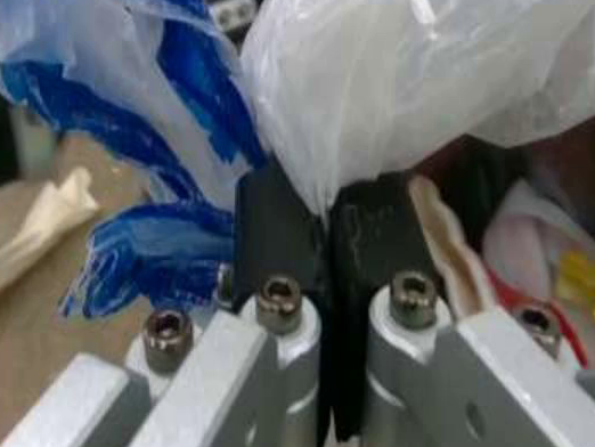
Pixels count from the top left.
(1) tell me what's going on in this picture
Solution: a gripper with black fingertips is pinching some crinkly clear and blue plastic, with blurry clutter in the background.
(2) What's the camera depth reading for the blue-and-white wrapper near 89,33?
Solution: Roughly 5 inches.
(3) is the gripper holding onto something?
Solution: yes, some crinkly plastic
